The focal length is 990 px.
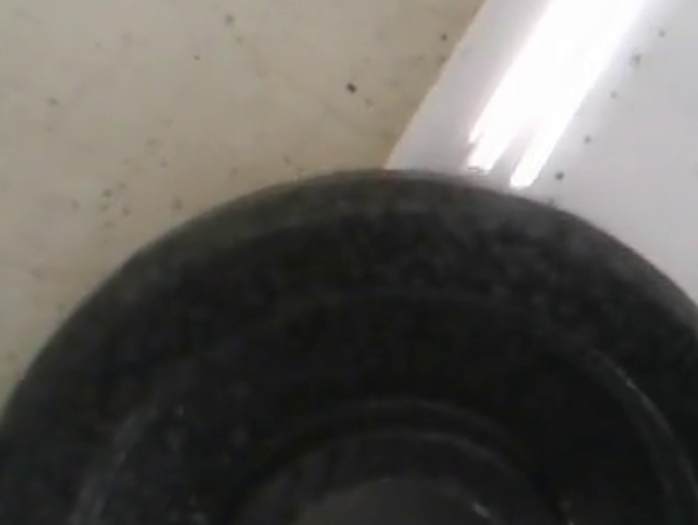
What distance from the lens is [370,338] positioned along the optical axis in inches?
3.99

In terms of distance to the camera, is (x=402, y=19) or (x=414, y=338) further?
(x=402, y=19)

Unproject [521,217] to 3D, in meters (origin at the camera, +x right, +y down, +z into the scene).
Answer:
(0.017, -0.005, 0.099)

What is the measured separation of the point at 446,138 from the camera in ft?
0.389

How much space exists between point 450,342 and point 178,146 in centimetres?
4.7

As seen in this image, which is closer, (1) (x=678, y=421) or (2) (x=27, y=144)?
(1) (x=678, y=421)

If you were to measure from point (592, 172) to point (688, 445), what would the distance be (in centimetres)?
3.6

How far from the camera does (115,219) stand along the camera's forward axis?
0.130 meters

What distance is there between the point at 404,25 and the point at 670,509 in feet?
0.211

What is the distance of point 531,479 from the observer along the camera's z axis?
0.347 feet

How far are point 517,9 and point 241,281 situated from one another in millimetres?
46

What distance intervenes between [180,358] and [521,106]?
0.164 ft

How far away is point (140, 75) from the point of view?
126 millimetres

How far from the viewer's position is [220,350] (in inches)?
3.99

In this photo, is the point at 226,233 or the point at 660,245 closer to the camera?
the point at 226,233

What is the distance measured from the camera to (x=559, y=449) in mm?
105

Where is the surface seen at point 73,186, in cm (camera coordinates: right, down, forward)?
(-3.5, -1.0, 12.9)

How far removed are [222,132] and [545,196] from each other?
4.2cm

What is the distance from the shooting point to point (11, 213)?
13.0 cm

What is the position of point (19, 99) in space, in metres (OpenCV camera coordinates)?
(-0.042, -0.021, 0.128)

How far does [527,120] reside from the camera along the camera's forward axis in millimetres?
119
